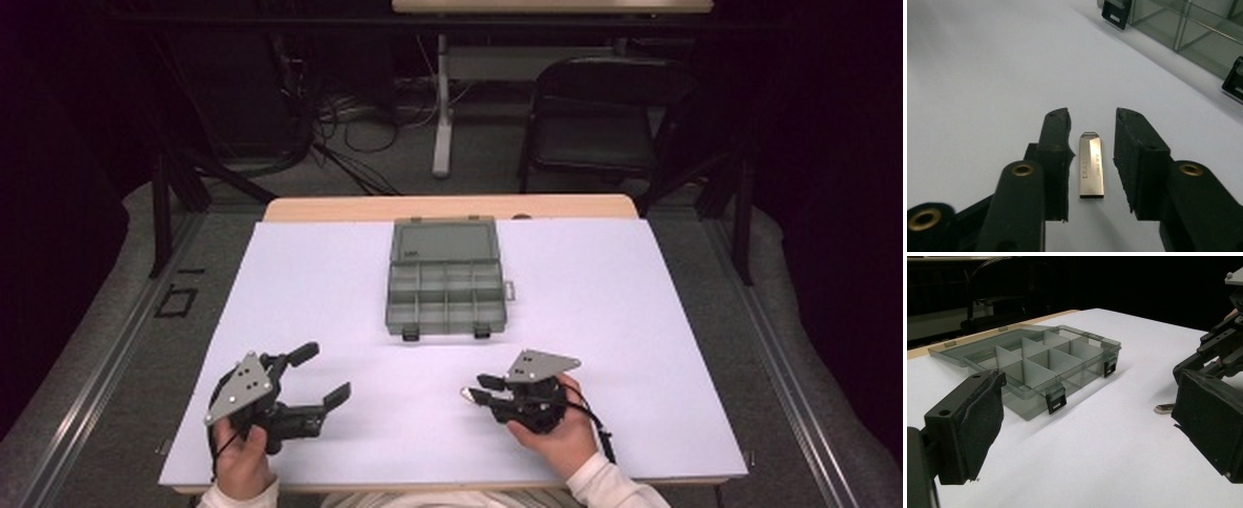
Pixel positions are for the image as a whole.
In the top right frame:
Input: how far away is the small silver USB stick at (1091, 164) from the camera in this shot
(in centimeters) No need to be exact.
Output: around 14 centimeters
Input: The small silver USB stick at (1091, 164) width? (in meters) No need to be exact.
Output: around 0.01 meters
